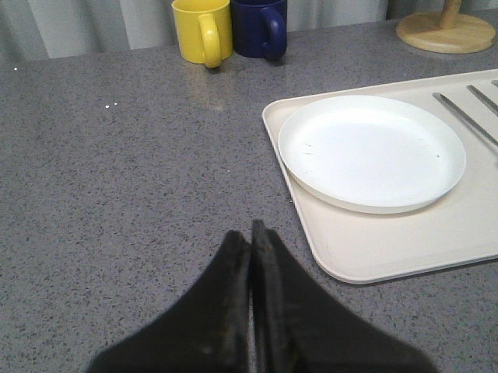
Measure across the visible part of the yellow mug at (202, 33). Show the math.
Actual size ≈ 8.2 cm
Edge pixels: (178, 35), (231, 31)
Size in pixels = sqrt((231 - 178)^2 + (35 - 31)^2) = 53 px
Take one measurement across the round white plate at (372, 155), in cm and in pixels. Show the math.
Actual size ≈ 18.3 cm
Edge pixels: (279, 138), (463, 170)
Size in pixels = sqrt((463 - 279)^2 + (170 - 138)^2) = 187 px
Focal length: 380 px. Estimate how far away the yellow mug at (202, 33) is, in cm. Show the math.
Depth = focal length * actual size / size in pixels = 380 * 8.2 / 53 = 58.8 cm
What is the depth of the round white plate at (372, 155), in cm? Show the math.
Depth = focal length * actual size / size in pixels = 380 * 18.3 / 187 = 37.2 cm
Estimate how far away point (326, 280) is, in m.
0.300
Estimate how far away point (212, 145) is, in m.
0.439
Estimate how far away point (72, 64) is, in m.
0.618
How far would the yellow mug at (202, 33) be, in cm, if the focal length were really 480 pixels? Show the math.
Depth = focal length * actual size / size in pixels = 480 * 8.2 / 53 = 74.3 cm
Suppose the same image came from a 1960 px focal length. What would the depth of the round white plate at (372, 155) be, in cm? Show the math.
Depth = focal length * actual size / size in pixels = 1960 * 18.3 / 187 = 191.8 cm
